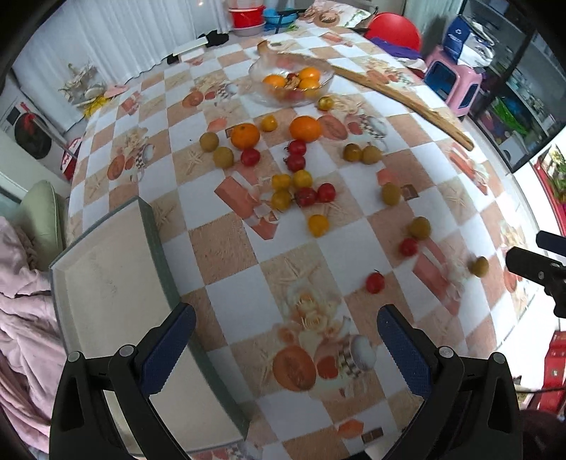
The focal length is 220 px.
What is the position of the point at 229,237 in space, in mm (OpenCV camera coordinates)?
(-60, -4, 229)

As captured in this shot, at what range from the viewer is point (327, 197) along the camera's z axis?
0.735 ft

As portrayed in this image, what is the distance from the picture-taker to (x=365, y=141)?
0.26m

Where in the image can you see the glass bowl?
(327, 80)

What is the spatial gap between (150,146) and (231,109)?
141 millimetres

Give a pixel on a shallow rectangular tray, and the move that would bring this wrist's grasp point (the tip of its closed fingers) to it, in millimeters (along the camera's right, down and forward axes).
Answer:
(106,283), offset (-229, 20, 77)

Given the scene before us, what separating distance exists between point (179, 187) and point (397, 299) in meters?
0.29

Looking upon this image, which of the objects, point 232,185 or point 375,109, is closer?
point 232,185

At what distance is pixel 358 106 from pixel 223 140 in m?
0.21

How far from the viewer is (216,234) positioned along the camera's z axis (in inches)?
9.06

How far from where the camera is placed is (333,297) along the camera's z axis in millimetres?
209

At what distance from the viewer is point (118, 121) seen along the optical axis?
0.30 metres

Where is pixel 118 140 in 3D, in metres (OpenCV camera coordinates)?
(-0.310, -0.187, 0.285)

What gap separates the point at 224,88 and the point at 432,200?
1.219 ft

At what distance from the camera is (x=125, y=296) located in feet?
0.67

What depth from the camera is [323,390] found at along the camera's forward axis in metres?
0.18

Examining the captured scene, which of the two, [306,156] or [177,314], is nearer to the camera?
[177,314]

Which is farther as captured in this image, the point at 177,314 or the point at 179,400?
the point at 179,400

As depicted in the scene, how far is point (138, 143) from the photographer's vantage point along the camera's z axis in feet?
0.91
